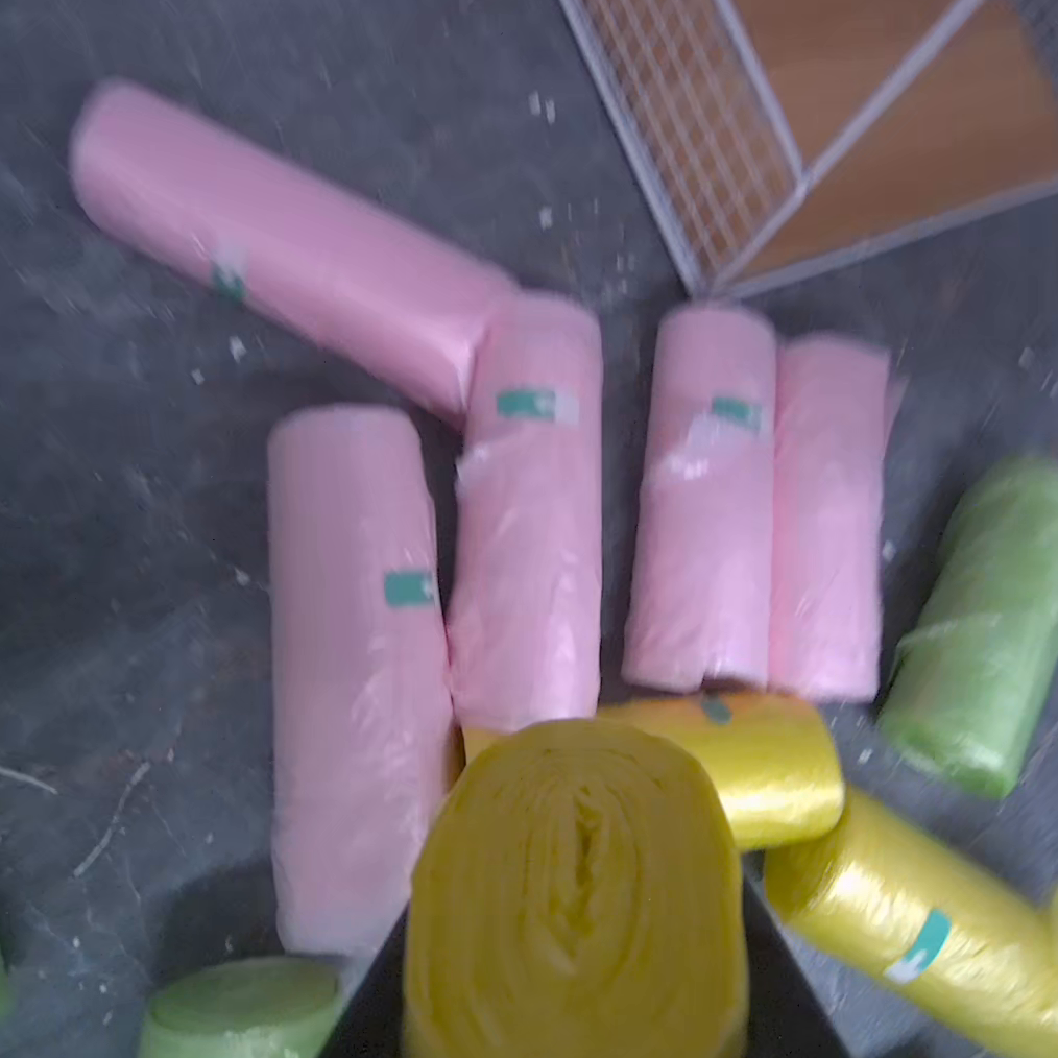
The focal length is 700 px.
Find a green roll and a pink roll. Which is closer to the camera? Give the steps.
Green roll: pixel (977, 658), depth ~ 27.4 cm
Pink roll: pixel (184, 189), depth ~ 21.4 cm
Depths: 21.4 < 27.4
Answer: pink roll
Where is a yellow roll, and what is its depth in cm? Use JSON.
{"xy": [880, 893], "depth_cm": 23.8}
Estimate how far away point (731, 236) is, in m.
0.293
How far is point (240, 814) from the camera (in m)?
0.221
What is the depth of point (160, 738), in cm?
21.9
